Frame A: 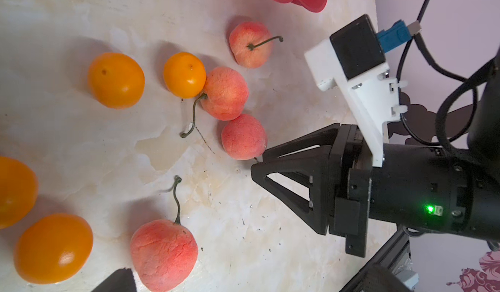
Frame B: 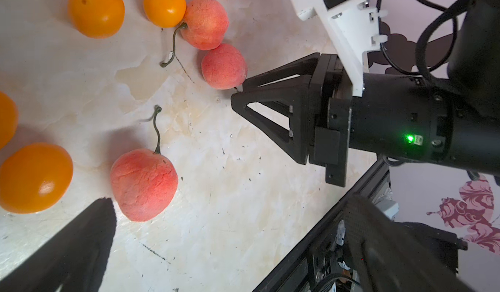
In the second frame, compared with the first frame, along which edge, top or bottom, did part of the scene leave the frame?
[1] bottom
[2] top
2

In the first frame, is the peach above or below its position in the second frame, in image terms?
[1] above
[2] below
2

